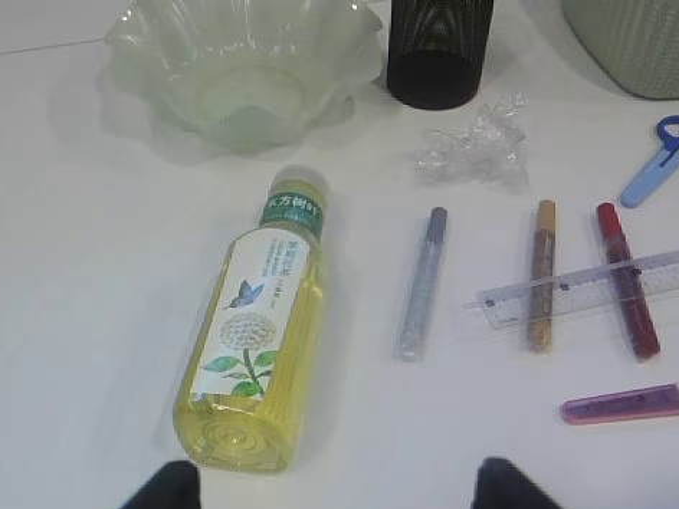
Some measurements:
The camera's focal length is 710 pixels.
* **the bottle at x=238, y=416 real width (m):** 0.063
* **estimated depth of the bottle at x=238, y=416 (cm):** 34.7
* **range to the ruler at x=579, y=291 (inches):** 18.0
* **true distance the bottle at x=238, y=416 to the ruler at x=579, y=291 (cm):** 24.3
